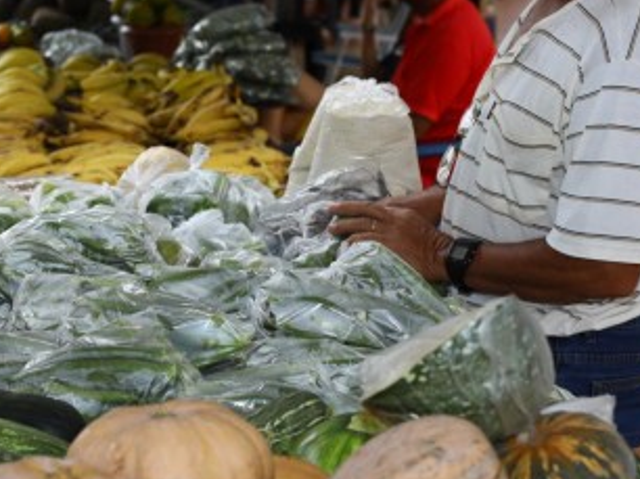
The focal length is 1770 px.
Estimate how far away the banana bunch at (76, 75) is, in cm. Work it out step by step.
Edges: (57, 67), (99, 66)
Physical span: about 19.7 cm
Span in the image = sqrt((99 - 57)^2 + (67 - 66)^2) = 42 px
Depth = focal length * physical span / span in the image = 1770 * 19.7 / 42 = 830.2 cm
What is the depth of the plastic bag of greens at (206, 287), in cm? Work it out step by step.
Edges: (144, 280), (252, 292)
Physical span: about 23.1 cm
Span in the image = sqrt((252 - 144)^2 + (292 - 280)^2) = 109 px
Depth = focal length * physical span / span in the image = 1770 * 23.1 / 109 = 375.1 cm
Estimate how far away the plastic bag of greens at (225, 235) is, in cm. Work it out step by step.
Edges: (178, 244), (259, 236)
Physical span: about 19.6 cm
Span in the image = sqrt((259 - 178)^2 + (244 - 236)^2) = 81 px
Depth = focal length * physical span / span in the image = 1770 * 19.6 / 81 = 428.3 cm
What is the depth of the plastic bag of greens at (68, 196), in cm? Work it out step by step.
Edges: (29, 198), (114, 190)
Physical span: about 23.0 cm
Span in the image = sqrt((114 - 29)^2 + (198 - 190)^2) = 85 px
Depth = focal length * physical span / span in the image = 1770 * 23.0 / 85 = 478.9 cm
